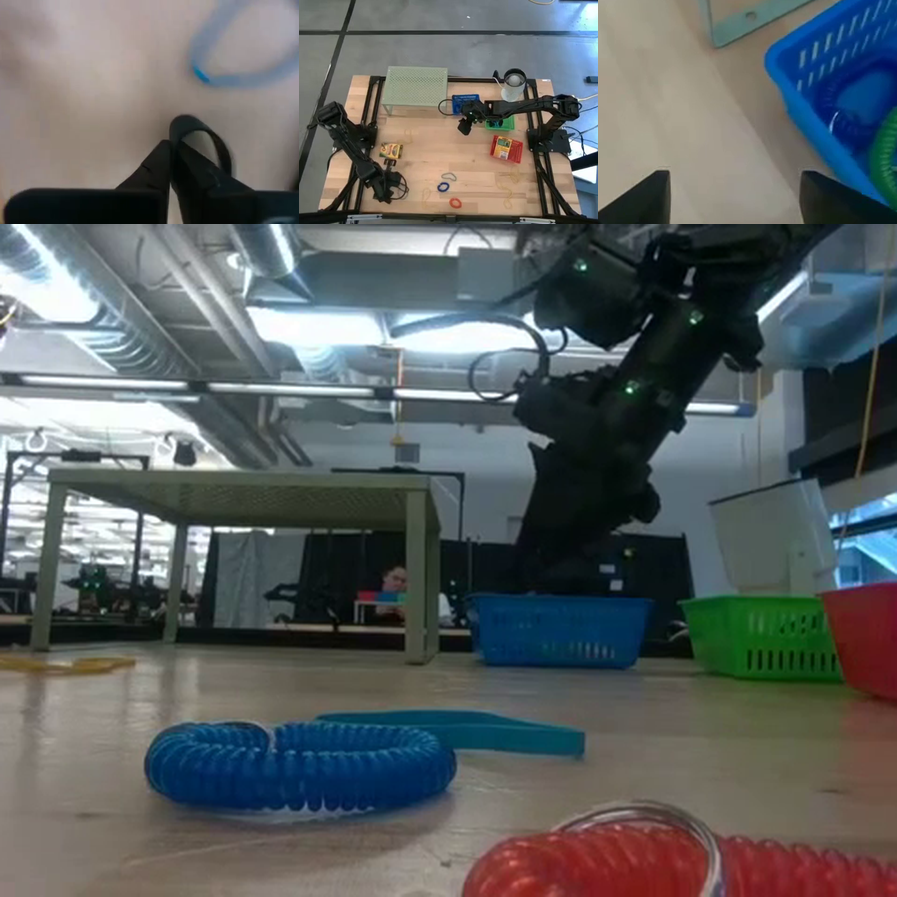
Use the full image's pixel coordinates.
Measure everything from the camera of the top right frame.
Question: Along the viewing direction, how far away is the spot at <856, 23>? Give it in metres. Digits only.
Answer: 0.174

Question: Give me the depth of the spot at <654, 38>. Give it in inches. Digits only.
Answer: 8.4

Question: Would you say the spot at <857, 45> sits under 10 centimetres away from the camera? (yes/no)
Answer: no

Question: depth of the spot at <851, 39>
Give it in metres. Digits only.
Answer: 0.182

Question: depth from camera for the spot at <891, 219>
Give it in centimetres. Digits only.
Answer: 7.8

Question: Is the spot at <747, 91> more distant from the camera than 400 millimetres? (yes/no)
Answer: no

